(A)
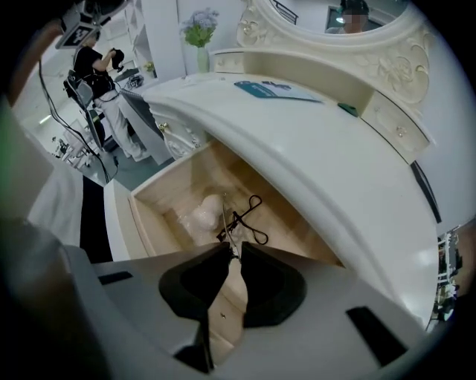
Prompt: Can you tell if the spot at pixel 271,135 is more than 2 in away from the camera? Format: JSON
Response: {"estimate": true}

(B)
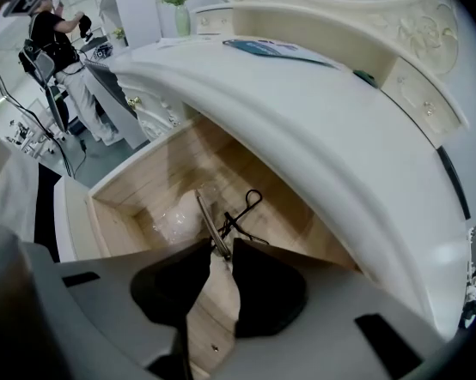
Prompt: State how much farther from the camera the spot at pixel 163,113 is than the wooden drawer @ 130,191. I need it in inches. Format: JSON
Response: {"estimate_in": 2.4}

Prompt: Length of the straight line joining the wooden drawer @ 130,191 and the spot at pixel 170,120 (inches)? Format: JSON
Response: {"estimate_in": 5.2}

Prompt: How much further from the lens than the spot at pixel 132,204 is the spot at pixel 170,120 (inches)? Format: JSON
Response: {"estimate_in": 1.8}

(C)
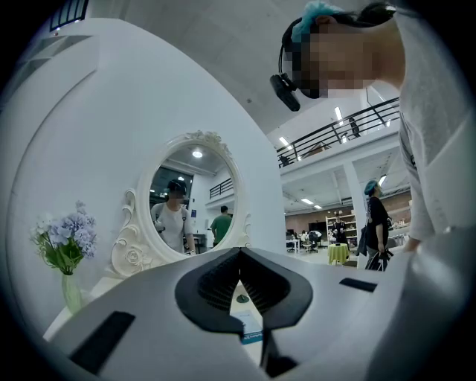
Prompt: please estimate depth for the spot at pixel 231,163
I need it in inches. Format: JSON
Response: {"estimate_in": 26.5}

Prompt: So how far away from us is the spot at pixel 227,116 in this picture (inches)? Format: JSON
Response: {"estimate_in": 32.1}

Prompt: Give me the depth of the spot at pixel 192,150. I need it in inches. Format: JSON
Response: {"estimate_in": 21.8}

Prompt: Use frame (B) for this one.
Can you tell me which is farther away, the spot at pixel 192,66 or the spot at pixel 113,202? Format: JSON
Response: {"estimate": "spot at pixel 113,202"}

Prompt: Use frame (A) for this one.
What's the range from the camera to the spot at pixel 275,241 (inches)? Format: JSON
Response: {"estimate_in": 6.5}

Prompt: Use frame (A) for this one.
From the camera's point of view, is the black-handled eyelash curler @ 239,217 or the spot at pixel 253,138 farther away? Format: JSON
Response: {"estimate": "black-handled eyelash curler @ 239,217"}

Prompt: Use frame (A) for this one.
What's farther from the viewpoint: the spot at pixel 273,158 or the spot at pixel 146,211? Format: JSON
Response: {"estimate": "spot at pixel 146,211"}

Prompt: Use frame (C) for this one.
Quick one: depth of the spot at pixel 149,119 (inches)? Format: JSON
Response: {"estimate_in": 16.2}

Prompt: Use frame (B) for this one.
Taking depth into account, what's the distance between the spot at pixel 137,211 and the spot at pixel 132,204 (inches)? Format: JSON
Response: {"estimate_in": 0.7}

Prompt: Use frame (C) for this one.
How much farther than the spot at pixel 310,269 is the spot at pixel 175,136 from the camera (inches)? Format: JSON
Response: {"estimate_in": 16.8}

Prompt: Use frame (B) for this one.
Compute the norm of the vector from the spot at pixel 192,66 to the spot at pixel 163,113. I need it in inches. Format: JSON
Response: {"estimate_in": 5.8}

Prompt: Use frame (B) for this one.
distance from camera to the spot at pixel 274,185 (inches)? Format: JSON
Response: {"estimate_in": 7.1}

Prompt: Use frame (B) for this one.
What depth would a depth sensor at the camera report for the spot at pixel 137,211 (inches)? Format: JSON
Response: {"estimate_in": 5.8}

